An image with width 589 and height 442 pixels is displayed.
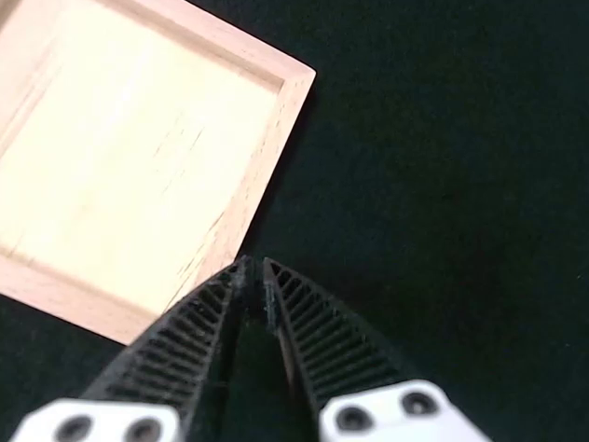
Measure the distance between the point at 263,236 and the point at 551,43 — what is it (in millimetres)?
172

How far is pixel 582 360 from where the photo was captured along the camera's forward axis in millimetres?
186

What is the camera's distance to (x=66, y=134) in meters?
0.148

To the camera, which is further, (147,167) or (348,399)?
(147,167)

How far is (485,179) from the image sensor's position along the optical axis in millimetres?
187

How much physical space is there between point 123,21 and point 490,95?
15.9 cm

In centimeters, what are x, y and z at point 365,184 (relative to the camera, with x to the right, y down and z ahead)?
(2.9, -1.5, 17.3)

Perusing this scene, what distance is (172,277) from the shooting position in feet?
0.492

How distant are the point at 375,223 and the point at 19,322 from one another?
13.1 centimetres

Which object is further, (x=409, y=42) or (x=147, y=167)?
(x=409, y=42)

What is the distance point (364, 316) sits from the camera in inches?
6.49

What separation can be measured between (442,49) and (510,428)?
0.163 meters

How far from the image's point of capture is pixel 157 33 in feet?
0.526

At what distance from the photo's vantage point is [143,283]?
5.81 inches

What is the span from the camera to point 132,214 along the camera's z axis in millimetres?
150

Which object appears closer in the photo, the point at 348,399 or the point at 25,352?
the point at 348,399

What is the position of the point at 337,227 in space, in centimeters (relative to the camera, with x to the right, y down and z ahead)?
(1.7, 0.2, 16.7)

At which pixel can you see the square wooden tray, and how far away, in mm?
(136, 174), 152 mm
